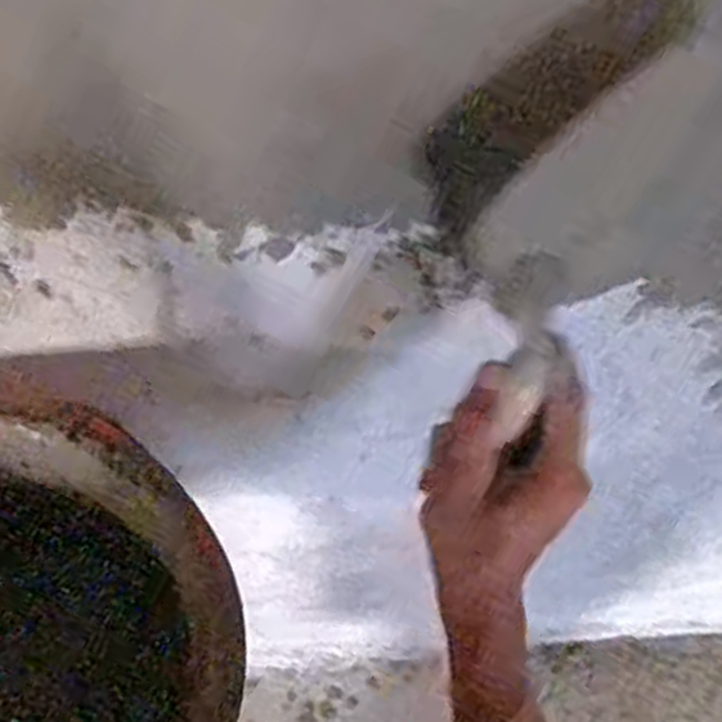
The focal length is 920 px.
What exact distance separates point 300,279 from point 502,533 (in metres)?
0.178

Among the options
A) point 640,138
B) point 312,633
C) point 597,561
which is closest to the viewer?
point 640,138

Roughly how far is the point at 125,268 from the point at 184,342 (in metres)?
0.079

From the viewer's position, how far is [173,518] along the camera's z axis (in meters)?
0.520

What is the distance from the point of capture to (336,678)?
1.331 meters

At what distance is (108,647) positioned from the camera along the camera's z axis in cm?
49.9

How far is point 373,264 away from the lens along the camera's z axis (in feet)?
1.709

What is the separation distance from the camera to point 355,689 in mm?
1329

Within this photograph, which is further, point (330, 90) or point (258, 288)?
point (258, 288)

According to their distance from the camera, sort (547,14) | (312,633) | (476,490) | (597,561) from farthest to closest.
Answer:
(312,633) → (597,561) → (476,490) → (547,14)

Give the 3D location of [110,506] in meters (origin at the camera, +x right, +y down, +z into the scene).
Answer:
(-0.145, 0.084, 0.518)

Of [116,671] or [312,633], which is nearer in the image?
[116,671]

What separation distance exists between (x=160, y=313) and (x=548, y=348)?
0.222m

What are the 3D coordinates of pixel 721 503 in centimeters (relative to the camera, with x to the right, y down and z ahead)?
(34.5, 14.0, 92.0)

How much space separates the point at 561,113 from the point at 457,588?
230 mm

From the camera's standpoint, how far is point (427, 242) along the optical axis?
512 millimetres

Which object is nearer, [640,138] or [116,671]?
[640,138]

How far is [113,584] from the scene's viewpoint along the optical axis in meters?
0.509

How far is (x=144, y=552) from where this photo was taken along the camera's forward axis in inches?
20.33

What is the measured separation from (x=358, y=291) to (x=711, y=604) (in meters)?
0.956

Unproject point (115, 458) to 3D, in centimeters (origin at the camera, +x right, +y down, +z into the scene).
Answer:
(-14.3, 5.7, 52.2)

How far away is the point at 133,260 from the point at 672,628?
1.149m

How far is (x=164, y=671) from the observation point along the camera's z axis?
19.62 inches
